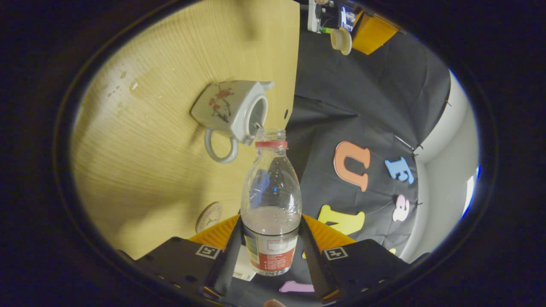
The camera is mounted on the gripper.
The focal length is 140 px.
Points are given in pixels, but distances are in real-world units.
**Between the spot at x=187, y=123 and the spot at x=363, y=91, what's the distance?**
101.0 cm

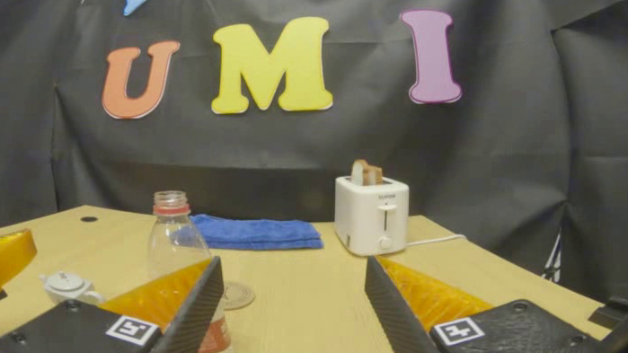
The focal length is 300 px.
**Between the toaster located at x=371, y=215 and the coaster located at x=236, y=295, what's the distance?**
30.5 cm

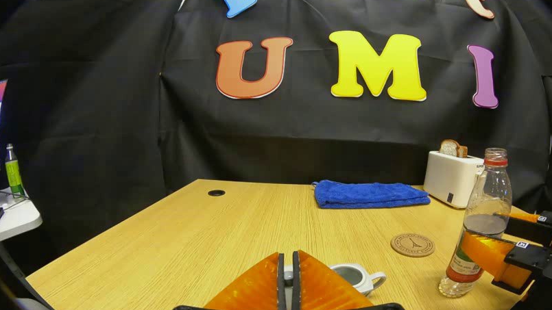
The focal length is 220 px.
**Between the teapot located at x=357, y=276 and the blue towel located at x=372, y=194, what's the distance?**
40.3 cm

